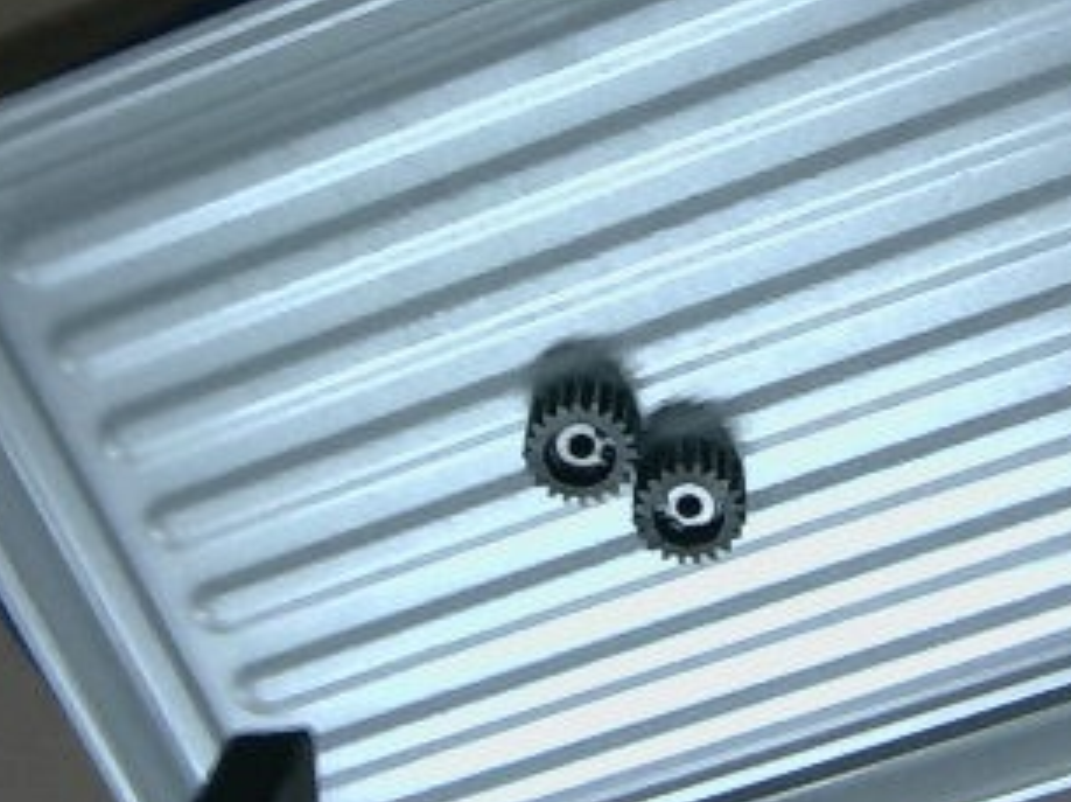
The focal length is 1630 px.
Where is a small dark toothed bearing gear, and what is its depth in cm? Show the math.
Pixel: (687, 467)
Opposite edges: (689, 408), (689, 558)
Size in the image = 558 - 408 = 150 px
Real size ≈ 2.8 cm
Distance = focal length * real size / size in the image = 1630 * 2.8 / 150 = 30.4 cm
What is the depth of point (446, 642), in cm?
32.5
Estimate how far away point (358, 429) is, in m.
0.311
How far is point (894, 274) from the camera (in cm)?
30.1
